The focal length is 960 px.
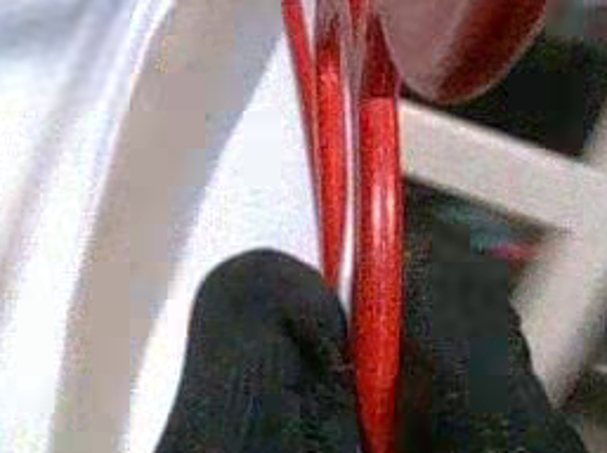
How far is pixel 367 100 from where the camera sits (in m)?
0.082

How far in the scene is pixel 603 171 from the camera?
78.8 centimetres

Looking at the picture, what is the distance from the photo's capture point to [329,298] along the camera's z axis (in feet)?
0.272

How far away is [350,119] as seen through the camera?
9.3 centimetres

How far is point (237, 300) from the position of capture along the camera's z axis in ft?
0.263

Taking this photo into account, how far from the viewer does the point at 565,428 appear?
0.070 metres

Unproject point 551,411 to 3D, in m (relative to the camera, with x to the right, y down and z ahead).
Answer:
(0.018, 0.014, 0.071)

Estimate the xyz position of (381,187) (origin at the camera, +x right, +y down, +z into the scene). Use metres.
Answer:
(0.006, -0.003, 0.080)

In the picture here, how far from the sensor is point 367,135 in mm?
81

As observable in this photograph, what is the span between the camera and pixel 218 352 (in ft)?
0.242
